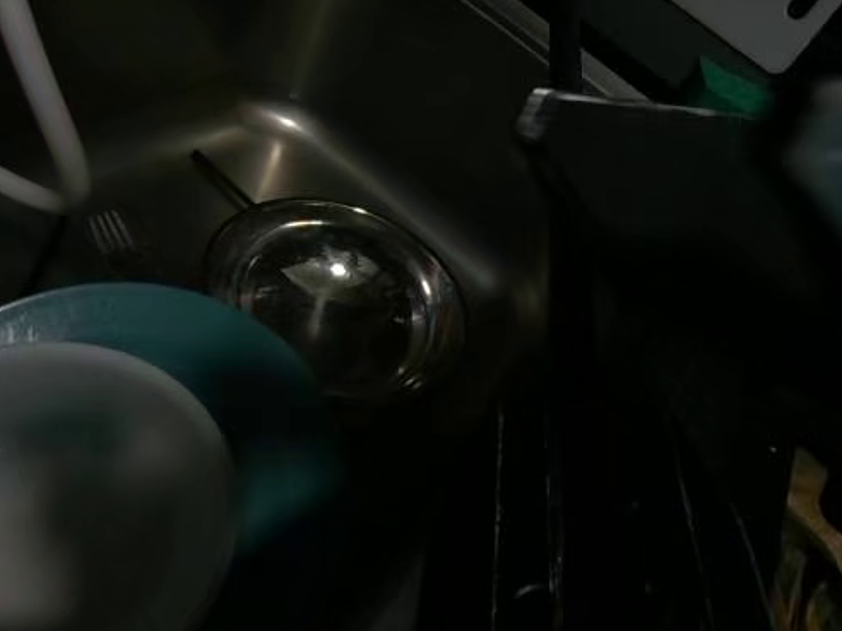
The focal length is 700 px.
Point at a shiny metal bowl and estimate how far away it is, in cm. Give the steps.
Pixel: (327, 272)
Opposite edges: (247, 210), (440, 374)
Apparent size = sqrt((440 - 247)^2 + (374 - 210)^2) = 253 px
Actual size ≈ 16.3 cm
Distance from the camera = focal length * actual size / apparent size = 700 * 16.3 / 253 = 45.1 cm
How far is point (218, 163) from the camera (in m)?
0.526
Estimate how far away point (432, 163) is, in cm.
56.5
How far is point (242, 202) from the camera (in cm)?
51.5
